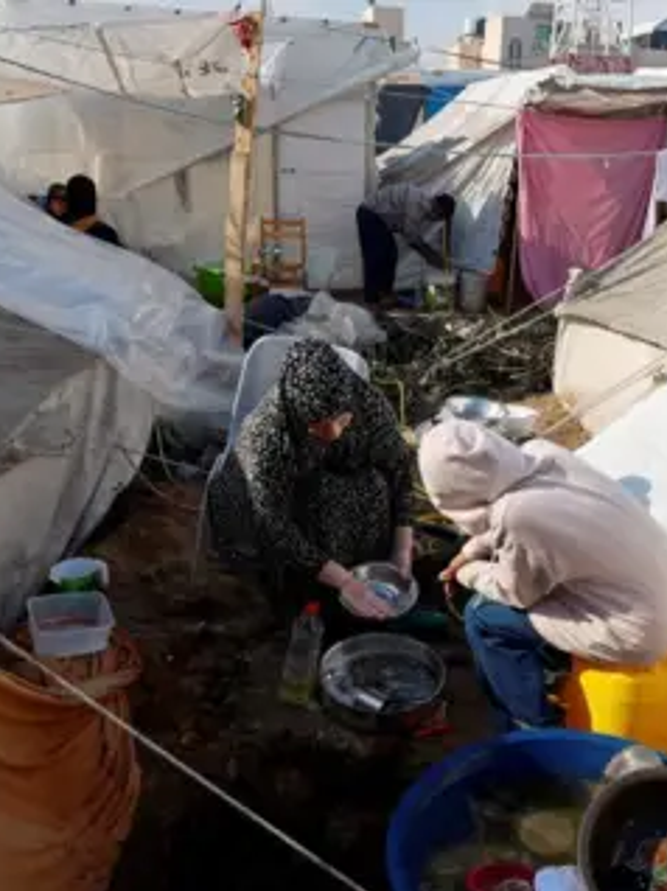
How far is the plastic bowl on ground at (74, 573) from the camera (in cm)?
350.2
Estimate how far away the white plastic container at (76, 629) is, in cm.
331.2
